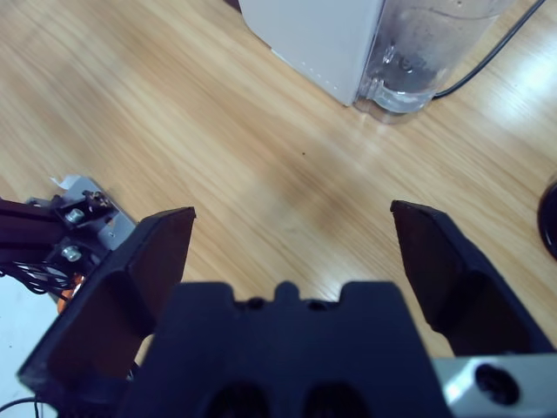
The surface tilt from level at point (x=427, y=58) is 86°.
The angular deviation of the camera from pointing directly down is 12°.
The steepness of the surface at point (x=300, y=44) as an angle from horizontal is 88°.
